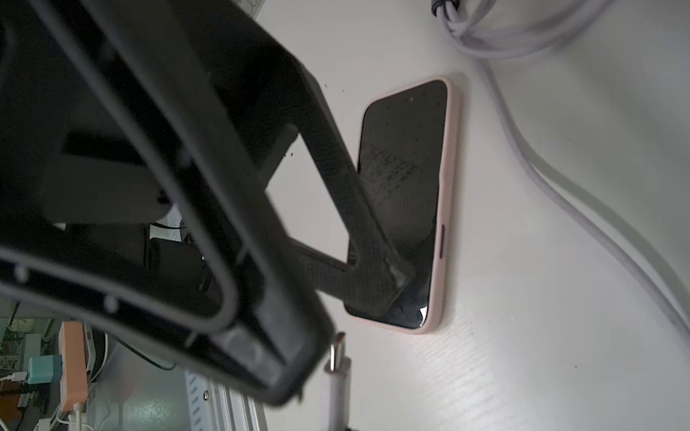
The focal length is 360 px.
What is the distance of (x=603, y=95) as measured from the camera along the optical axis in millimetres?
183

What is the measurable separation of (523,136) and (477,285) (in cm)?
8.0

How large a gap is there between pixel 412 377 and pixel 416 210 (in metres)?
0.098

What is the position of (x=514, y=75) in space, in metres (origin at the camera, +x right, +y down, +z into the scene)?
(0.096, -0.073, 0.217)

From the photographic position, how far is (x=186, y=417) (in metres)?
0.407

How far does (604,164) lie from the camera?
0.578 feet

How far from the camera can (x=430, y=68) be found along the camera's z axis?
25.9 cm

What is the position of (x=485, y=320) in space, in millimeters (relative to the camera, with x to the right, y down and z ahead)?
(77, 55, 196)

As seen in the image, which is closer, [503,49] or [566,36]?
[566,36]

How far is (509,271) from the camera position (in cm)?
19.4

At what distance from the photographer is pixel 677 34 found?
0.556 ft

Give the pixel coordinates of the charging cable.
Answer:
(337, 379)

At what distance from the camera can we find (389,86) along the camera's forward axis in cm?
28.3

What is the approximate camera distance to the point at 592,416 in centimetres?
15.6

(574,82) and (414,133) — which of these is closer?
(574,82)

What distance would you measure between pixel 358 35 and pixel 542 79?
16.6 cm

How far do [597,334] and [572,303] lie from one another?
1.6cm

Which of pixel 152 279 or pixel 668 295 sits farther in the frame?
pixel 668 295
